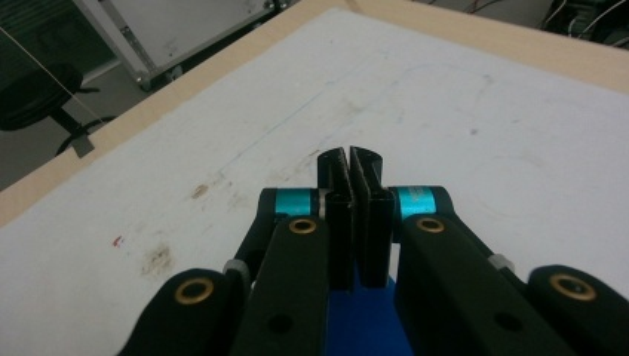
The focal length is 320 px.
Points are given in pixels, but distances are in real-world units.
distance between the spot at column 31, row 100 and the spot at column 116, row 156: 103.5 centimeters
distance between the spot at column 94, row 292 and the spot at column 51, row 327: 3.5 centimeters
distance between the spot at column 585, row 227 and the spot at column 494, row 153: 7.2 centimeters
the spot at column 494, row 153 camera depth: 23.5 centimeters
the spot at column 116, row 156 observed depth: 34.9 centimeters
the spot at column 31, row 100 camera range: 105.8 centimeters
